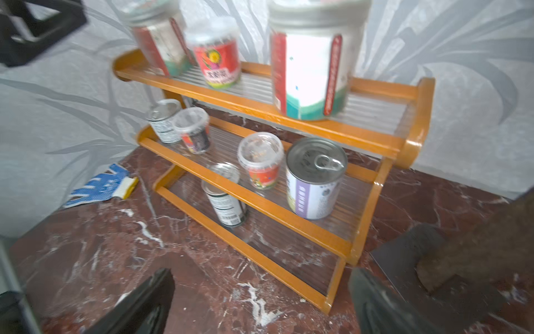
How far would the fingers have to move in a straight line to touch the jar at (212, 37)? Tell me briefly. Measured at the fingertips, my distance to the jar at (212, 37) is 9.3in.
